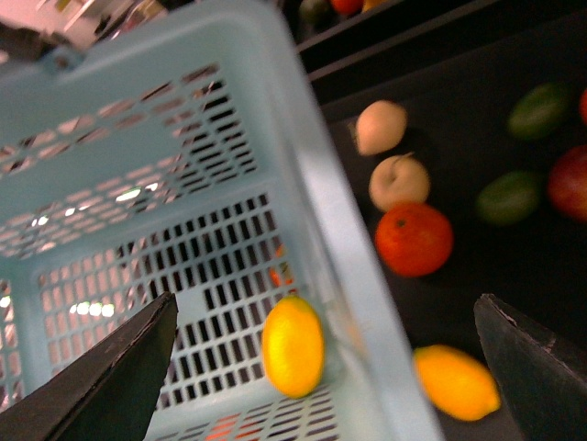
Q: Turn the picture a quarter turn counterclockwise: would the orange @ (412, 239) be above or below the lemon @ (293, 344)?
Options: above | below
A: above
Q: In a horizontally flipped copy of this photo, which side would the orange @ (412, 239) be on compared with the lemon @ (293, 344), right or left?
Options: left | right
A: left
Q: If objects in the photo were listed from top to bottom, which of the orange @ (412, 239) or the lemon @ (293, 344) would come later?
Options: the lemon | the orange
A: the lemon
